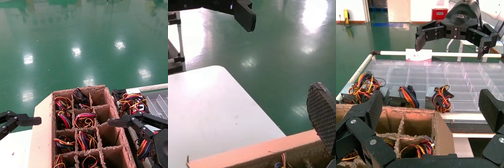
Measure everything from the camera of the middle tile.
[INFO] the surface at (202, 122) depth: 32.1 inches
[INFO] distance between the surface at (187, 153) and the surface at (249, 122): 9.0 inches
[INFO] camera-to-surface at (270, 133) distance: 31.8 inches
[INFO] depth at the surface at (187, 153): 28.0 inches
